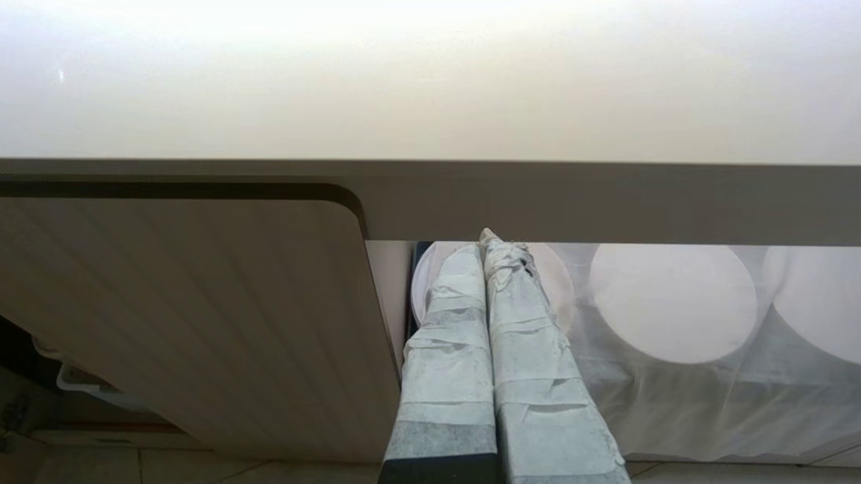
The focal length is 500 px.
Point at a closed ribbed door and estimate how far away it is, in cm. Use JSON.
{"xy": [174, 314], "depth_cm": 49.9}
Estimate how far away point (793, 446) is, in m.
0.879
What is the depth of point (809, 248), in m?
0.780
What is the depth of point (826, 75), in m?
0.351
